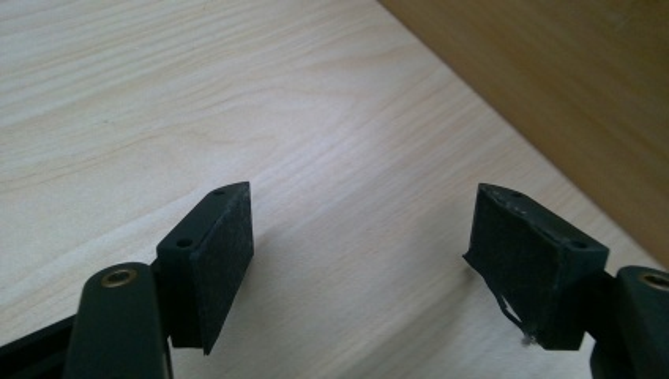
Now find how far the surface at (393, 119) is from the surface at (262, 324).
8.6 cm.

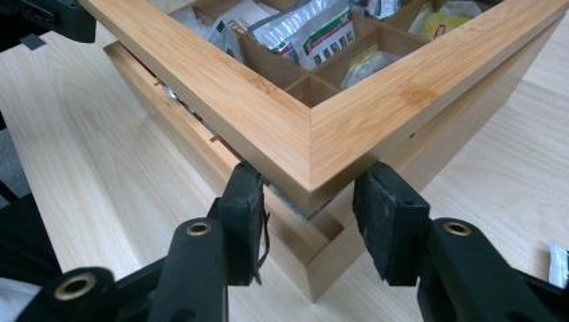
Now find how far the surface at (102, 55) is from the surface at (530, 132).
45.1 cm.

